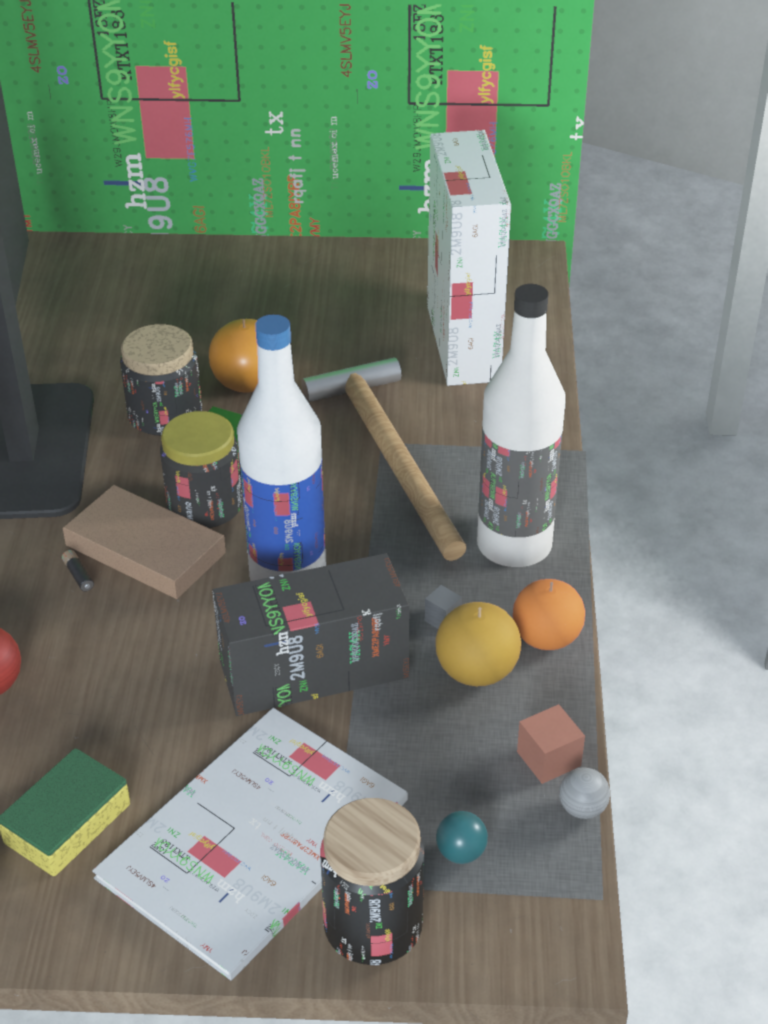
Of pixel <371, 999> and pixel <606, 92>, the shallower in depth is pixel <371, 999>.
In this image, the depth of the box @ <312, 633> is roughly 1.40 m.
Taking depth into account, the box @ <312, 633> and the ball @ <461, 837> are 0.23 m apart.
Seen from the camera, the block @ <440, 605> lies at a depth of 1.51 m.
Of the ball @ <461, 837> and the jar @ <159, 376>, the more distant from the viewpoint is the jar.
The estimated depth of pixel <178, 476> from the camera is 1.59 m.
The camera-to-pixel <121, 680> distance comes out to 1.48 m.
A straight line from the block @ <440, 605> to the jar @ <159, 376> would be 0.42 m long.
